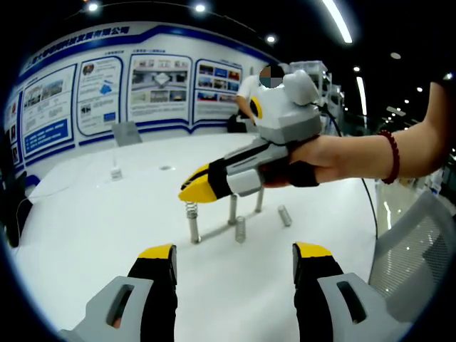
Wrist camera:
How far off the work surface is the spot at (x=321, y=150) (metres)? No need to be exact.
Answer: 0.16 metres
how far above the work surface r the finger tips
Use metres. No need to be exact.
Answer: 0.08 metres
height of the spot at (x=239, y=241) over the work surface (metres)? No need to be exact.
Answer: 0.00 metres
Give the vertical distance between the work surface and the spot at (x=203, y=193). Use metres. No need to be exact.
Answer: 0.10 metres
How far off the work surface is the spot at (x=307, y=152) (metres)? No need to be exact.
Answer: 0.15 metres
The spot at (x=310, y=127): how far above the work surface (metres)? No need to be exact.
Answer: 0.18 metres
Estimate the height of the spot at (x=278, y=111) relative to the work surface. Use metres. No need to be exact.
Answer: 0.19 metres
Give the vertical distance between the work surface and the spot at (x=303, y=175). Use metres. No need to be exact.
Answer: 0.12 metres
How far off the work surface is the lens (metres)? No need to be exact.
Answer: 0.18 metres
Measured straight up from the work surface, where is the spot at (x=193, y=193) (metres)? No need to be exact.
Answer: 0.10 metres
